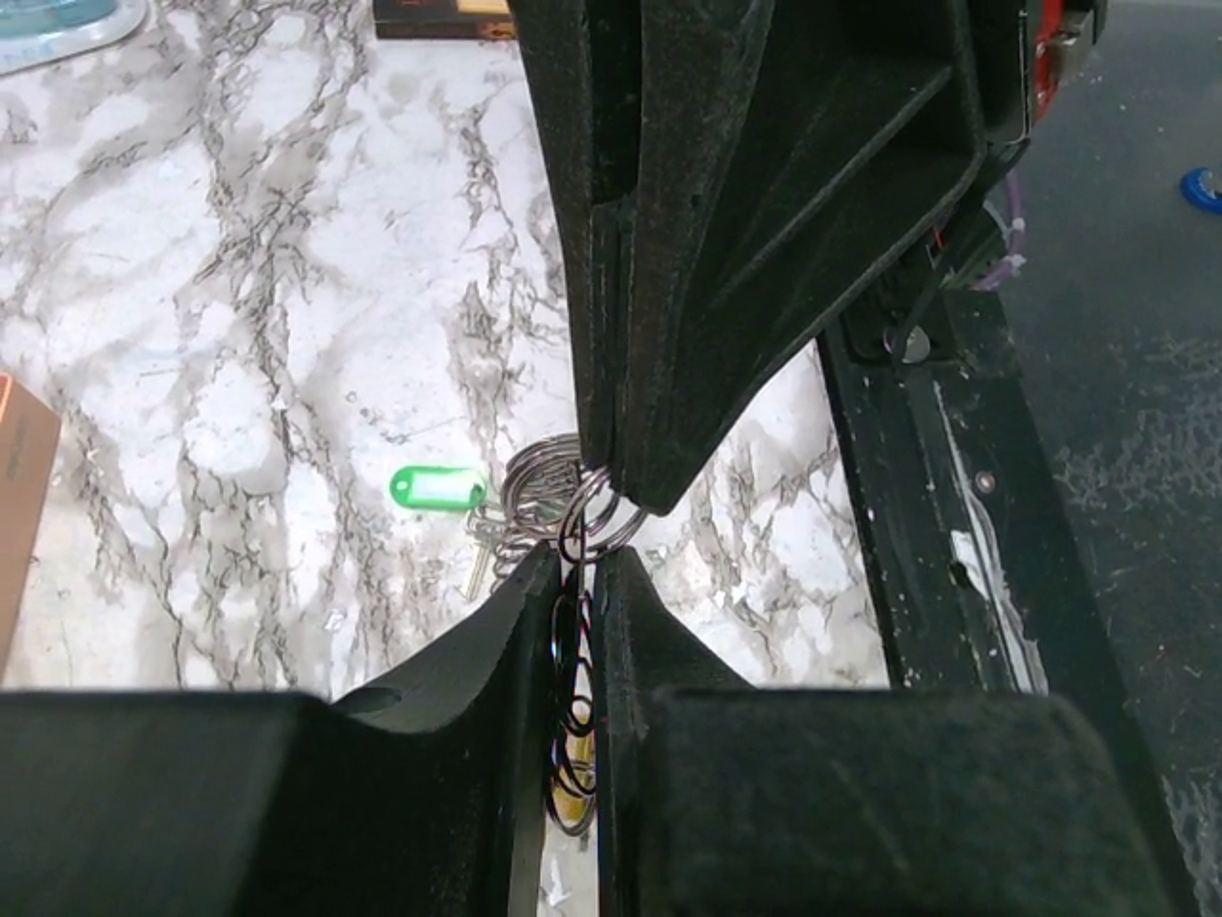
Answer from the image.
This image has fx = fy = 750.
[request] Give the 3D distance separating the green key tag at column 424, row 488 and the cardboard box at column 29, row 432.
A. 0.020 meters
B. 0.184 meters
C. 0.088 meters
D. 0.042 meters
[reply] B. 0.184 meters
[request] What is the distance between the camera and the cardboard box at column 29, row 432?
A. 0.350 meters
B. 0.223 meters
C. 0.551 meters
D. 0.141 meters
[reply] A. 0.350 meters
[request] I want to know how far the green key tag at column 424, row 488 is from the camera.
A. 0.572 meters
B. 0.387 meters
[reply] B. 0.387 meters
